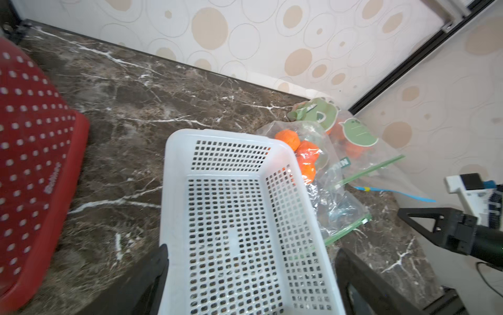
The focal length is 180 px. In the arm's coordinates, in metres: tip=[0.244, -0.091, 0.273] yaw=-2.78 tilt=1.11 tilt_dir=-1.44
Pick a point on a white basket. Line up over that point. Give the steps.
White basket: at (241, 235)
Spot straight below the gripper: (183, 274)
Gap right in the image ~ 0.105 m
Gap up in the image ~ 0.066 m
Image right, in the arm's axes = (cos(yaw), sin(yaw)) = (cos(-2.78), sin(-2.78)) = (-0.935, -0.354)
Image up, in the arm's axes = (-sin(yaw), cos(yaw)) = (0.354, -0.935)
Move = gap right * image right + gap up * image up = 0.105 * (-0.935, -0.354) + 0.066 * (0.354, -0.935) = (-0.075, -0.099) m
Target = tip + move = (0.244, -0.091) + (-0.075, -0.099) = (0.169, -0.190) m
Distance to move = sqrt((-0.075)**2 + (-0.099)**2) = 0.124 m
Lined up to begin with (within 0.02 m)? 0.124 >= 0.02, so no
